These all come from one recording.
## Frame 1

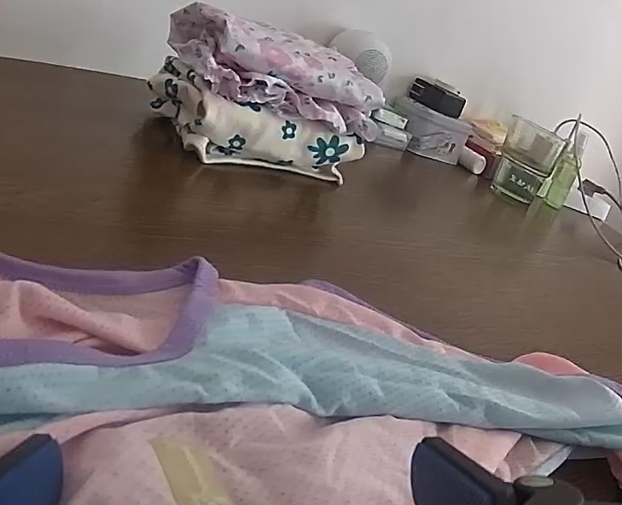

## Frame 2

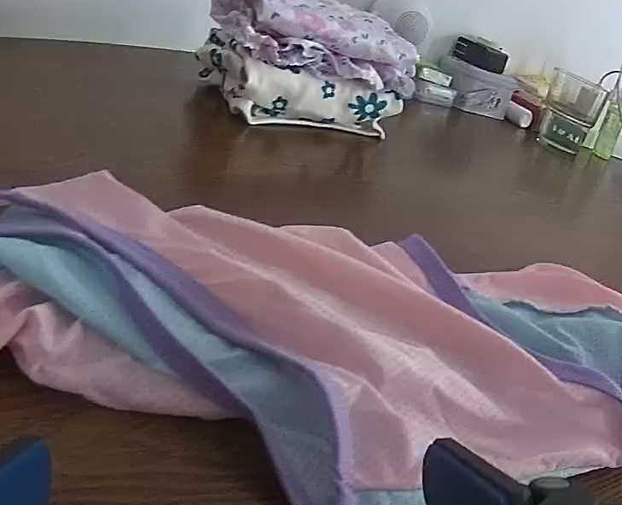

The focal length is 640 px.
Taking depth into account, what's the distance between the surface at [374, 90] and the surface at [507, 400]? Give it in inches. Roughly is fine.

14 inches

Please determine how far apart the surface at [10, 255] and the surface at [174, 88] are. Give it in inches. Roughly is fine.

15 inches

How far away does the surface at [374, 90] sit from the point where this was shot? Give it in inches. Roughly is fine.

22 inches

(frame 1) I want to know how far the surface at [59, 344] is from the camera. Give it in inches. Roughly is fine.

7 inches

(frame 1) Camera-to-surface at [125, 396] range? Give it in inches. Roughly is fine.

7 inches

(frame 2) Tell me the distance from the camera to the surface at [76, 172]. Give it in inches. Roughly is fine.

14 inches

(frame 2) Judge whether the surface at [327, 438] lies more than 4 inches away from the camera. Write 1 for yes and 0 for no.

1

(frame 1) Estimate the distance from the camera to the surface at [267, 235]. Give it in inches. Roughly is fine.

16 inches

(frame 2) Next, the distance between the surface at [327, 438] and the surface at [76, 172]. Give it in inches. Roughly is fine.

9 inches

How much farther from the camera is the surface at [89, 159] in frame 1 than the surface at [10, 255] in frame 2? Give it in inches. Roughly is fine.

8 inches

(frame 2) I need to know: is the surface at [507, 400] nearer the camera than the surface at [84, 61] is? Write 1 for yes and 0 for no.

1

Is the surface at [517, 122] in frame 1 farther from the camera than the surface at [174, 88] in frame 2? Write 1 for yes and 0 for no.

1

